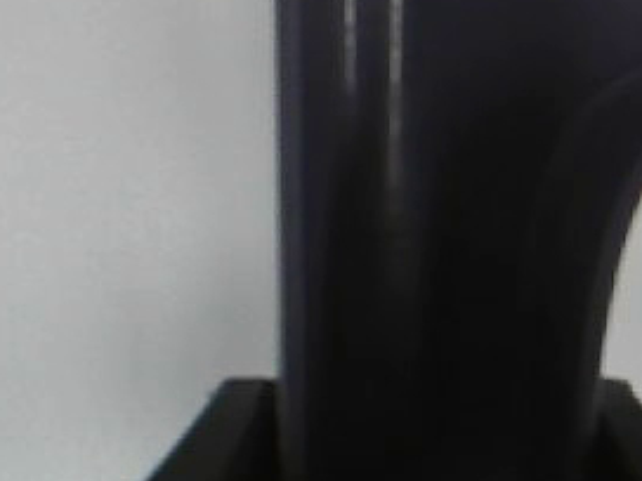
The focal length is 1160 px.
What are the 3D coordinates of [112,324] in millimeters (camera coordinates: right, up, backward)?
(-38, -15, -218)

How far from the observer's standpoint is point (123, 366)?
8.62 inches

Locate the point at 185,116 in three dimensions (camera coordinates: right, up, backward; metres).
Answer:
(-0.025, 0.023, -0.216)

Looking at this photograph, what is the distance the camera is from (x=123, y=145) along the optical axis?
8.52 inches

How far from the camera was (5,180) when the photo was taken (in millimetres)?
216

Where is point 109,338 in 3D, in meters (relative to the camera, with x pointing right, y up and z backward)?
(-0.038, -0.018, -0.218)

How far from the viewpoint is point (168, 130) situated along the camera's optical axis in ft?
0.710

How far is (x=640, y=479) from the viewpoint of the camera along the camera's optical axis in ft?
0.309

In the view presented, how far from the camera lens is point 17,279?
0.217 meters

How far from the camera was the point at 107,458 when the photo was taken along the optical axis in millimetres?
220

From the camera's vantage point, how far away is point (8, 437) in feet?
0.718

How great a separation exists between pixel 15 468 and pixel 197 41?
0.275 feet

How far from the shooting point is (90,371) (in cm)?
21.9
